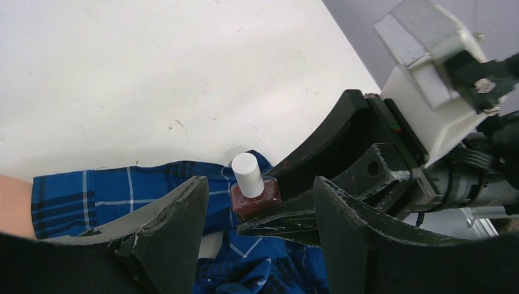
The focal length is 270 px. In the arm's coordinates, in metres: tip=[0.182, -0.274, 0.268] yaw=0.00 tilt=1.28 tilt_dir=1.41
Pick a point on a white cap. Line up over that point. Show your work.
White cap: at (245, 168)
Going straight down, the gripper lands at: (245, 189)
Offset right in the image ≈ -0.005 m
Offset up in the image ≈ 0.010 m
Image right, in the arm's axes = (cos(yaw), sin(yaw)) = (cos(0.00), sin(0.00)) = (1.000, 0.000)
Image up, in the arm's axes = (-sin(yaw), cos(yaw)) = (0.000, 1.000)
Move = offset right × image right + offset up × image up = -0.005 × (1.000, 0.000) + 0.010 × (0.000, 1.000) = (-0.005, 0.010) m
Goal = tip + move = (0.182, -0.274) + (-0.005, 0.010) = (0.177, -0.264) m
Length of the move = √((-0.005)² + 0.010²) = 0.011 m
Already lined up (within 0.02 m)? 0.011 < 0.02, so yes
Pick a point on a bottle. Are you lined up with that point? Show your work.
Bottle: at (254, 192)
Going straight down, the gripper lands at: (245, 189)
Offset right in the image ≈ 0.010 m
Offset up in the image ≈ 0.000 m
Image right, in the arm's axes = (cos(yaw), sin(yaw)) = (cos(0.00), sin(0.00)) = (1.000, 0.000)
Image up, in the arm's axes = (-sin(yaw), cos(yaw)) = (0.000, 1.000)
Move = offset right × image right + offset up × image up = 0.010 × (1.000, 0.000) + 0.000 × (0.000, 1.000) = (0.010, 0.000) m
Goal = tip + move = (0.182, -0.274) + (0.010, 0.000) = (0.192, -0.274) m
Length of the move = √(0.010² + 0.000²) = 0.010 m
Lined up (within 0.02 m)? 0.010 < 0.02, so yes
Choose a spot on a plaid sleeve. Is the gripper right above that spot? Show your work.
Plaid sleeve: at (81, 199)
Going straight down, the gripper lands at: (245, 189)
Offset right in the image ≈ -0.106 m
Offset up in the image ≈ 0.011 m (as if seen from straight overhead; perspective puts the point's pixel below the landing spot)
Image right, in the arm's axes = (cos(yaw), sin(yaw)) = (cos(0.00), sin(0.00)) = (1.000, 0.000)
Image up, in the arm's axes = (-sin(yaw), cos(yaw)) = (0.000, 1.000)
Move = offset right × image right + offset up × image up = -0.106 × (1.000, 0.000) + 0.011 × (0.000, 1.000) = (-0.106, 0.011) m
Goal = tip + move = (0.182, -0.274) + (-0.106, 0.011) = (0.076, -0.263) m
Length of the move = √((-0.106)² + 0.011²) = 0.107 m
Lined up (within 0.02 m)? 0.107 ≥ 0.02, so no
